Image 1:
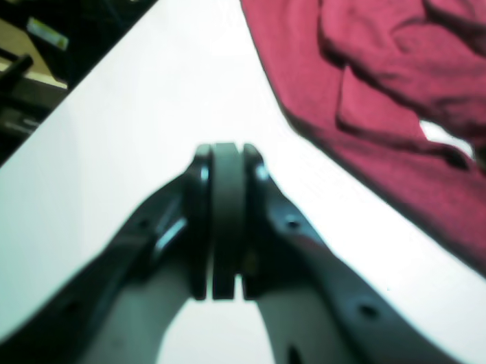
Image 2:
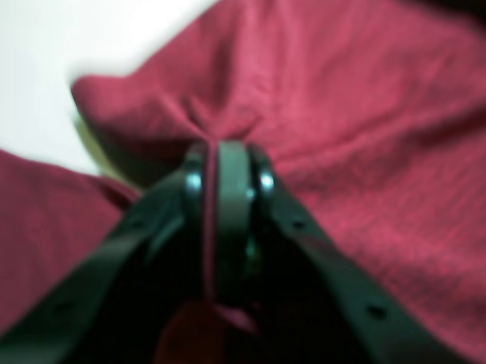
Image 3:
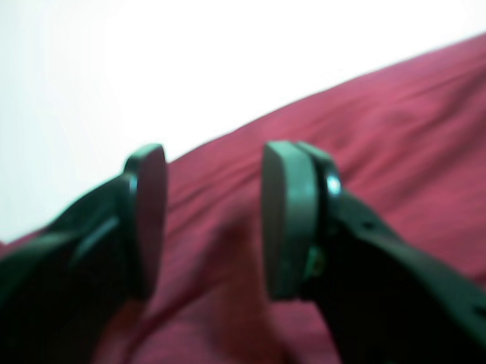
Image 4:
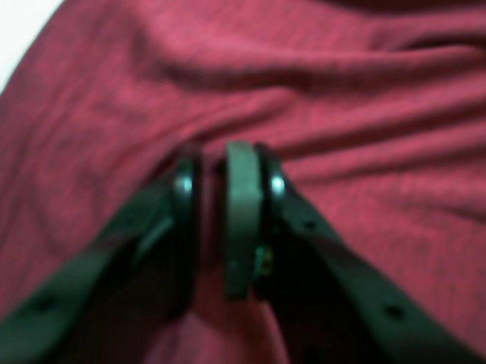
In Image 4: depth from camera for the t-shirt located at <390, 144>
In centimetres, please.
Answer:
Approximately 13.9 centimetres.
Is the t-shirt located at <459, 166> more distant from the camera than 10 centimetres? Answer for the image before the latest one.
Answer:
Yep.
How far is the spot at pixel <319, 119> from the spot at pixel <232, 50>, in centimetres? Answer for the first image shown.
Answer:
Approximately 13.4 centimetres.
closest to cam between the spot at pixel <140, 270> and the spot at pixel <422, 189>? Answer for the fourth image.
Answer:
The spot at pixel <140, 270>.
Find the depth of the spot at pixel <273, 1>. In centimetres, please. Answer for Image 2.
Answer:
Approximately 16.9 centimetres.
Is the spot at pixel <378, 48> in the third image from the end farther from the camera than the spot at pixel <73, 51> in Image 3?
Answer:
Nope.
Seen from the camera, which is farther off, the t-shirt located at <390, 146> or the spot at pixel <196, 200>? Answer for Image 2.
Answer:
The t-shirt located at <390, 146>.
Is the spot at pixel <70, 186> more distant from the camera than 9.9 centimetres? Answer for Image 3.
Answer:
Yep.
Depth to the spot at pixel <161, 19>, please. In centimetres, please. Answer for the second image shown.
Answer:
Approximately 19.7 centimetres.
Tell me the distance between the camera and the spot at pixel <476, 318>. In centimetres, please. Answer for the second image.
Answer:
Approximately 11.4 centimetres.
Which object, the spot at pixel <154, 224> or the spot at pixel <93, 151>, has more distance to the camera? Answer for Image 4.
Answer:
The spot at pixel <93, 151>.
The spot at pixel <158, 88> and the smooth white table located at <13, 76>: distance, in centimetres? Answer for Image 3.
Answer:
Approximately 8.2 centimetres.
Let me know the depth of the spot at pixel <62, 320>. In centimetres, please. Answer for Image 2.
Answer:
Approximately 5.6 centimetres.
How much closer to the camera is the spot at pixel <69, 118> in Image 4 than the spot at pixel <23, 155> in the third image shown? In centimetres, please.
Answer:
4.6 centimetres.
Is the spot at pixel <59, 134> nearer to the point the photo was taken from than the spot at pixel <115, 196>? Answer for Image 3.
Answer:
Nope.
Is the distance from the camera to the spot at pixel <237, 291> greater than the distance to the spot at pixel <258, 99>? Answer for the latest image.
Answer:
Nope.
